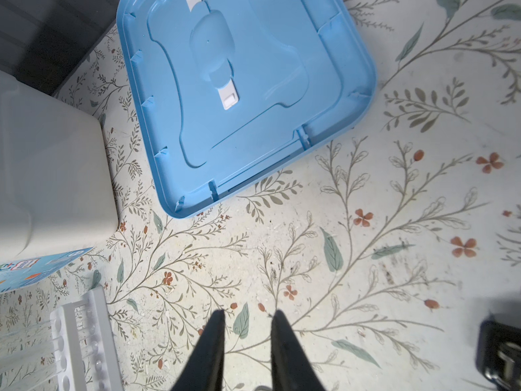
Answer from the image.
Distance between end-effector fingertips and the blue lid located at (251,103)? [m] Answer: That's about 0.191 m.
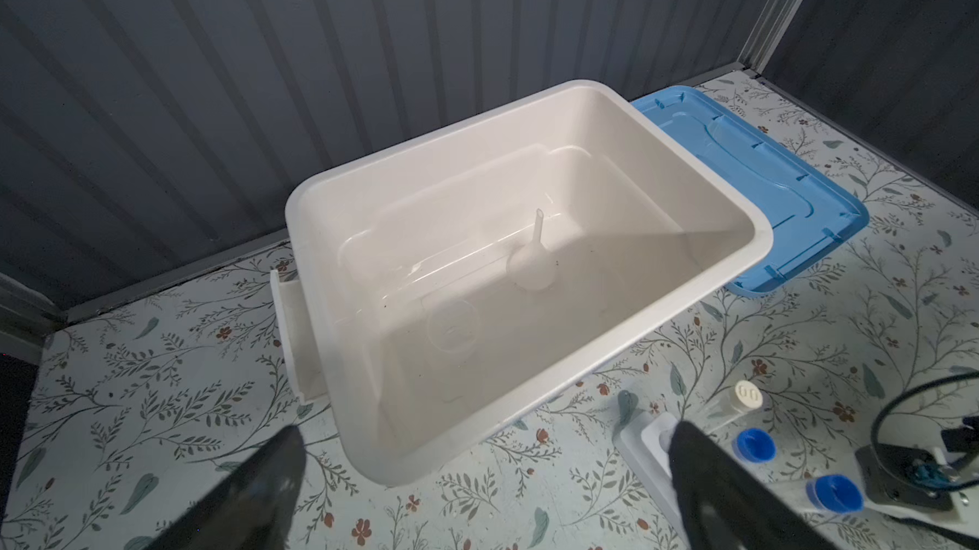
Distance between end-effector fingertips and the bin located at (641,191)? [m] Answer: That's about 0.330 m.
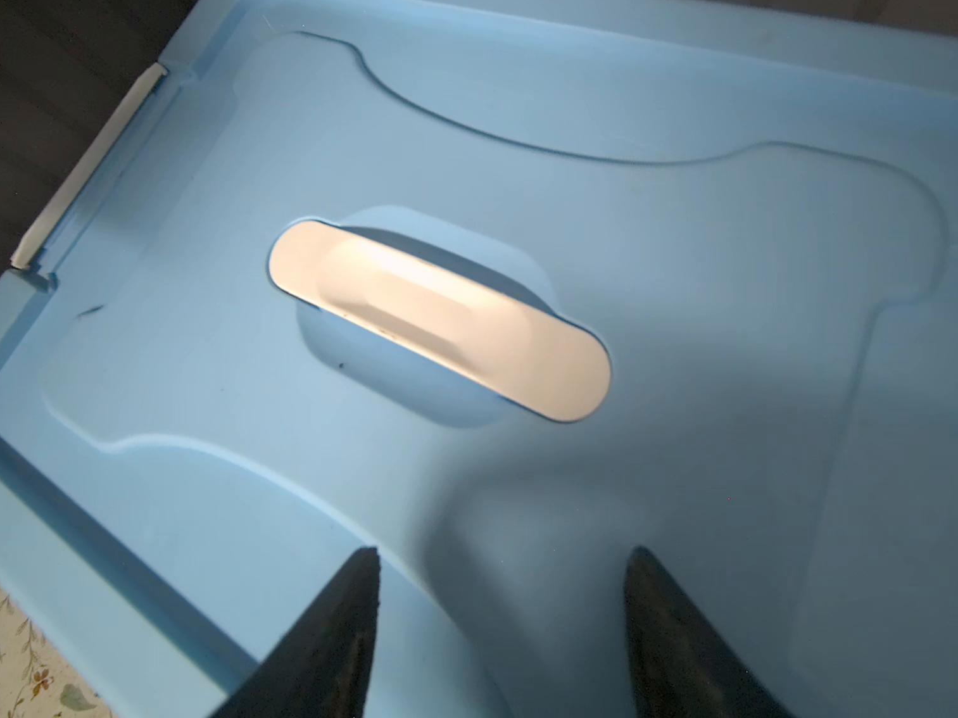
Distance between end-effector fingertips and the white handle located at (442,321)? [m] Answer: That's about 0.060 m.
